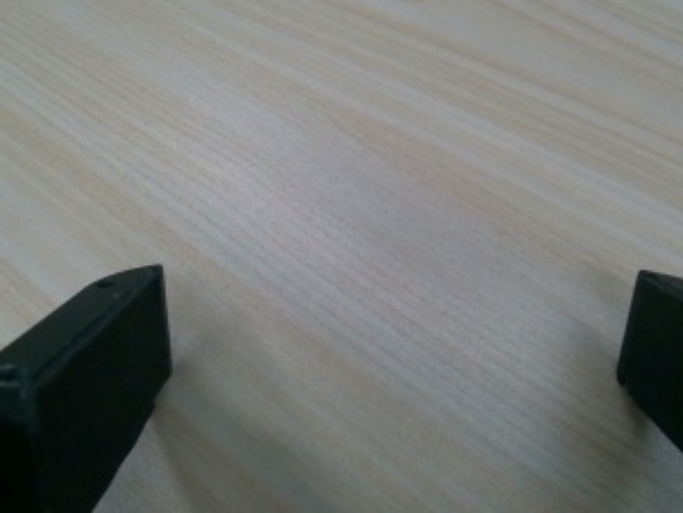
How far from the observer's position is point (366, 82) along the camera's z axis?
0.442ft

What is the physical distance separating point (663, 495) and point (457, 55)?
115mm

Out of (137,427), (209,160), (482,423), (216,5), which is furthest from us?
(216,5)

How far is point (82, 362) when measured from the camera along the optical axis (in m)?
0.06

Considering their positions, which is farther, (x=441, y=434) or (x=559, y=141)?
(x=559, y=141)

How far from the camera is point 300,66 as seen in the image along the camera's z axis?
0.451 feet

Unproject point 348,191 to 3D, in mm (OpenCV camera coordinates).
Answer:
(2, -16, 119)

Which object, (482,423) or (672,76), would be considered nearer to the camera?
(482,423)

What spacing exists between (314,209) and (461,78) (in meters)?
0.06

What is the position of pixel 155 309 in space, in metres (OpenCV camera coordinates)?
(-0.030, 0.008, 0.079)

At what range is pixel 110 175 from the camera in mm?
122

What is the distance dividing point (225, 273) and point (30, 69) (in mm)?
89

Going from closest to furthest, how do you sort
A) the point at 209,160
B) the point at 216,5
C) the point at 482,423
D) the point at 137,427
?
the point at 137,427
the point at 482,423
the point at 209,160
the point at 216,5

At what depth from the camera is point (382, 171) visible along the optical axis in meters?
0.12

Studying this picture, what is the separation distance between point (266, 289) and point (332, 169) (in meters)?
0.04

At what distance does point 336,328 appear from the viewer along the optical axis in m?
0.10

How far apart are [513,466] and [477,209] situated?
5.6 centimetres

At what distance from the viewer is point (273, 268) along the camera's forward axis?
11.1 centimetres

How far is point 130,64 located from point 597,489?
0.501 feet

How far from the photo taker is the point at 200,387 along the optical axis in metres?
0.10

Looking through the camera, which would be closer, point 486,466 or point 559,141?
point 486,466

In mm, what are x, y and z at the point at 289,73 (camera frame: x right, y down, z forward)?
(-15, -51, 136)

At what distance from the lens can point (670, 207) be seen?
0.383 ft
